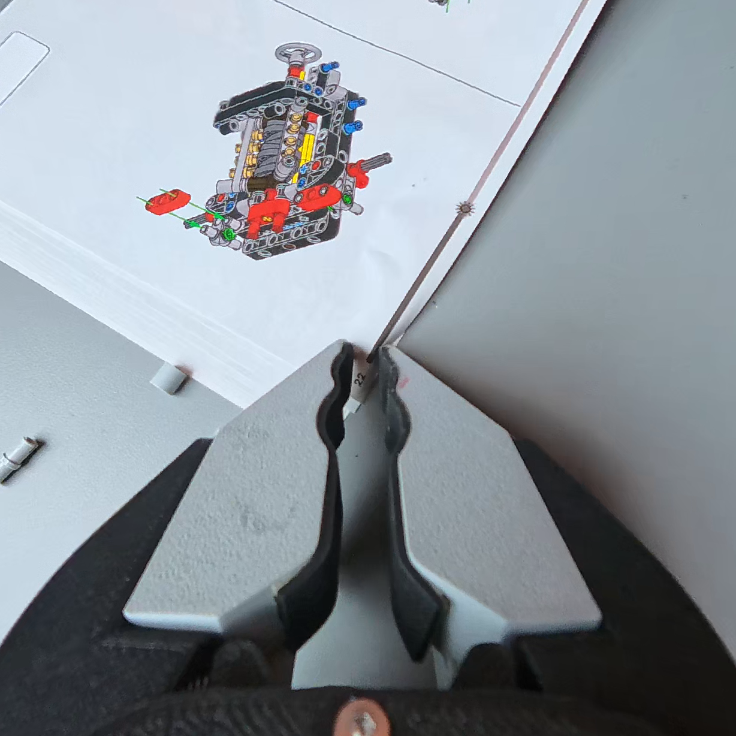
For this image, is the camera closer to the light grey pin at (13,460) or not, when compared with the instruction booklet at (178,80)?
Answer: Yes.
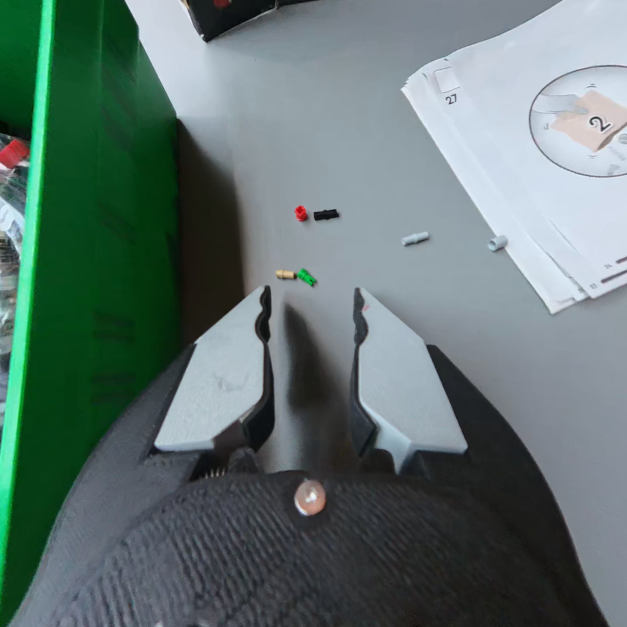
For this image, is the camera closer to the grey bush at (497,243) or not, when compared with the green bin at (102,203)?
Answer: No.
